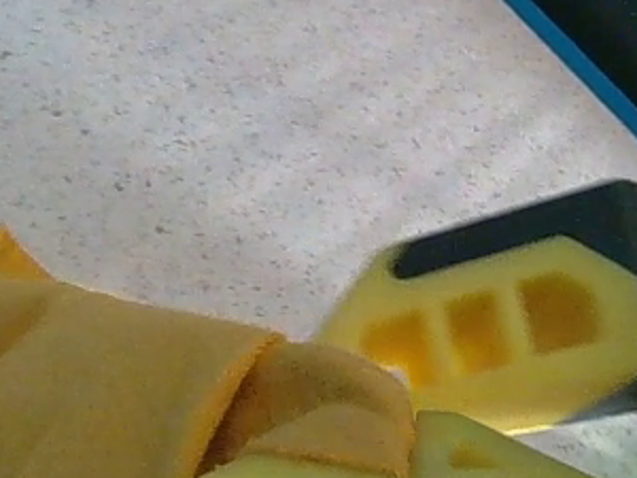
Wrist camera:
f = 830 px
**Question:** Which object has the greater depth, point 115,160 or point 323,47?
**Answer:** Point 323,47

**Question:** For this image, determine the depth of point 1,160. Use millimeters.
**Answer:** Around 419 millimeters

**Question:** At what distance from the camera does point 264,96 appear? Use millimeters.
**Answer:** Around 511 millimeters

**Question:** From where this photo was taken, how far away is point 130,37? Use millimeters.
**Answer:** Around 490 millimeters

**Question:** How much distance separates the camera from point 136,117? Use millimeters.
**Answer:** Around 464 millimeters

